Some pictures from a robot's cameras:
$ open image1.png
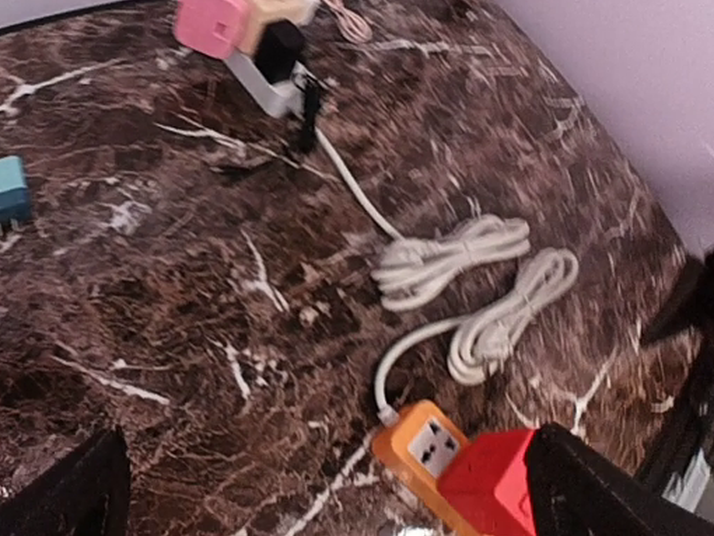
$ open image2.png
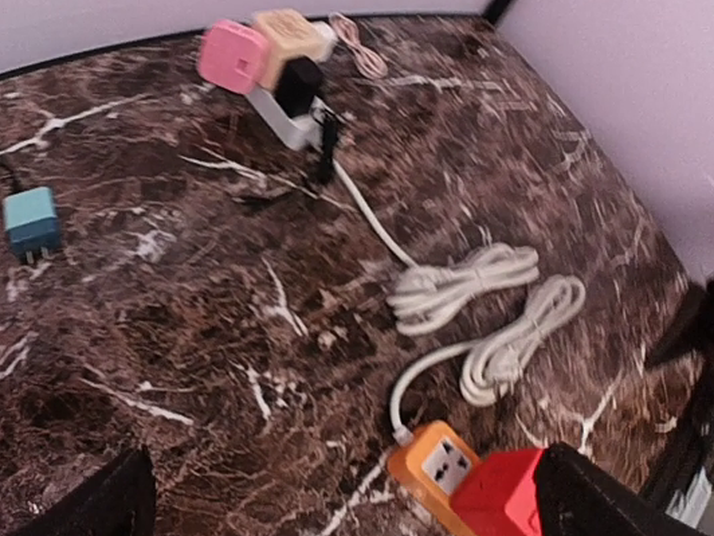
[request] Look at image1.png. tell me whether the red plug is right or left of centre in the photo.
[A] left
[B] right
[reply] B
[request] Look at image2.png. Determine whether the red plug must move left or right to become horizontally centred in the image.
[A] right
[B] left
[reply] B
